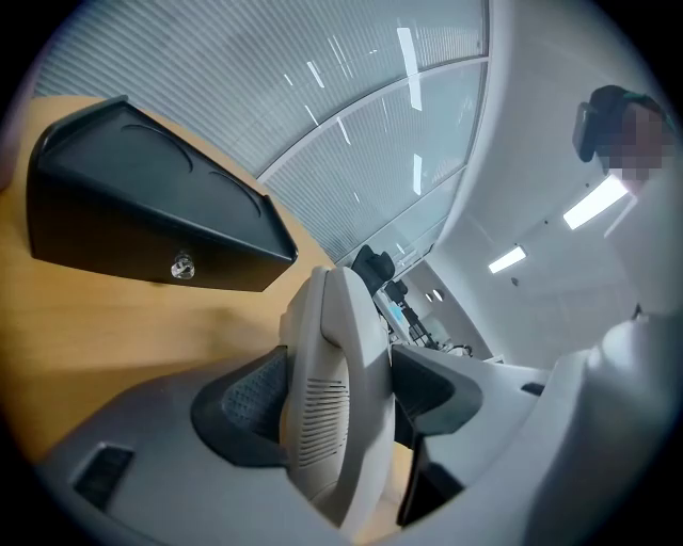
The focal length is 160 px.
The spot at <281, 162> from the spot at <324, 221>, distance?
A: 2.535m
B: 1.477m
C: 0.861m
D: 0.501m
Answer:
D
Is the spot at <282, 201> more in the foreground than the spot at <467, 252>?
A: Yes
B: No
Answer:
A
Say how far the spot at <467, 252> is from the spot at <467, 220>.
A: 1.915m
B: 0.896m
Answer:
B
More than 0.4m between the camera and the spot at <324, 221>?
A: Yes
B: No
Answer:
A
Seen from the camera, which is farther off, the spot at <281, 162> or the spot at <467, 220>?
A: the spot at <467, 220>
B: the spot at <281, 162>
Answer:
A
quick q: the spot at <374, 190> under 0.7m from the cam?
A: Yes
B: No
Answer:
B
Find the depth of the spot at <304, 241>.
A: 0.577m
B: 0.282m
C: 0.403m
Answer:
A
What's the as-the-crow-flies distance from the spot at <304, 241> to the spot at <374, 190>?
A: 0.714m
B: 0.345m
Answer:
A
